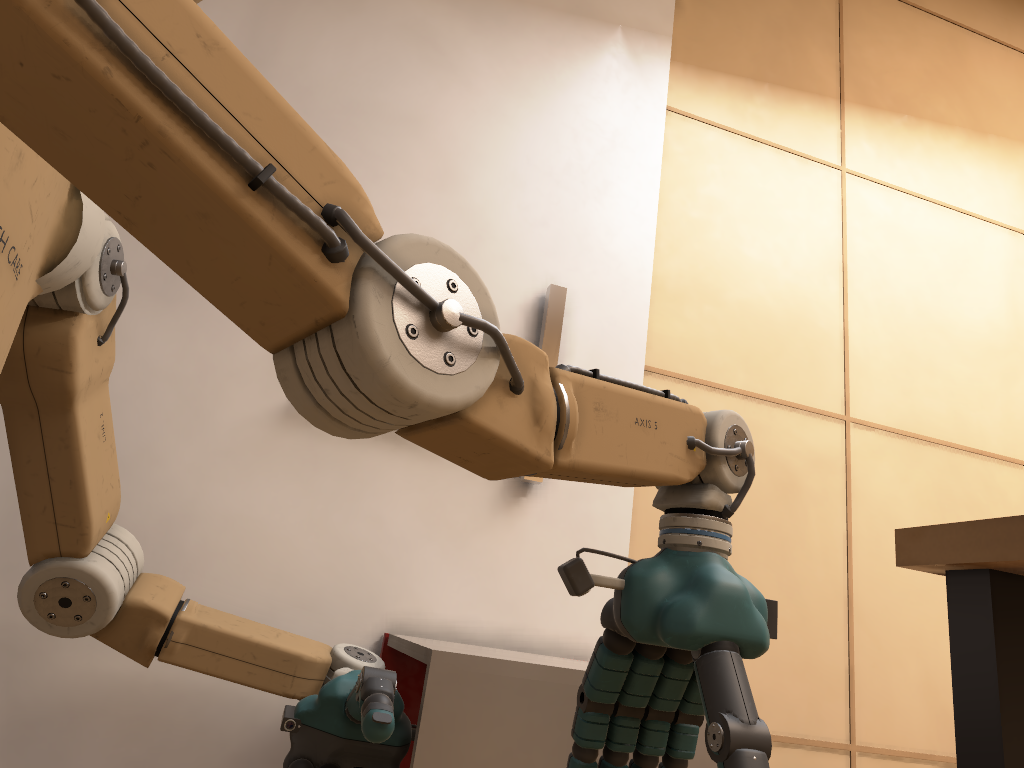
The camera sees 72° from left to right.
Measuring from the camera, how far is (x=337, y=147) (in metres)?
1.191

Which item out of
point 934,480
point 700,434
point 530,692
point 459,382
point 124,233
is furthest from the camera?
point 934,480

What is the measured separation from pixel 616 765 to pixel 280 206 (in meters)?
0.524

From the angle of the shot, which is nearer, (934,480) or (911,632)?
(911,632)

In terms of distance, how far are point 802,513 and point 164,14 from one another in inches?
51.33

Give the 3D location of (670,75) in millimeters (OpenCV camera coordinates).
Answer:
(346, -674, 1541)

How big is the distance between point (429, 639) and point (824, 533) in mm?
785

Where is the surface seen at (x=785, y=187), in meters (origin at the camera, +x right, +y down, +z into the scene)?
(0.600, -0.431, 1.549)

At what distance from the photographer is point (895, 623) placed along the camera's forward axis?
1321 millimetres

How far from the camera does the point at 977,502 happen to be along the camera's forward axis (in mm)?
1460

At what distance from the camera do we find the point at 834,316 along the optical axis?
4.878 feet

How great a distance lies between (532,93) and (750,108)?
0.556 meters

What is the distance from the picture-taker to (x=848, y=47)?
1742 mm

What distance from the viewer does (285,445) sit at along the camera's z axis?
1.032m

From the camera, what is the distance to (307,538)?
3.298ft

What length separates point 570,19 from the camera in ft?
4.665

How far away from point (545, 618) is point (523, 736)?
0.383 m

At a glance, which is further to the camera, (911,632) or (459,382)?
(911,632)

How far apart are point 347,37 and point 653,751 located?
3.971 ft

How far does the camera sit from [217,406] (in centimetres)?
101.9

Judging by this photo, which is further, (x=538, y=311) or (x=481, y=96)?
(x=481, y=96)

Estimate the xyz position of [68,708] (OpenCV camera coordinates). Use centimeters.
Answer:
(-54.7, 40.0, 87.0)

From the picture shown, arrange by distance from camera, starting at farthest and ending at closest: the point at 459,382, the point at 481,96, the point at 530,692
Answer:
the point at 481,96 → the point at 530,692 → the point at 459,382
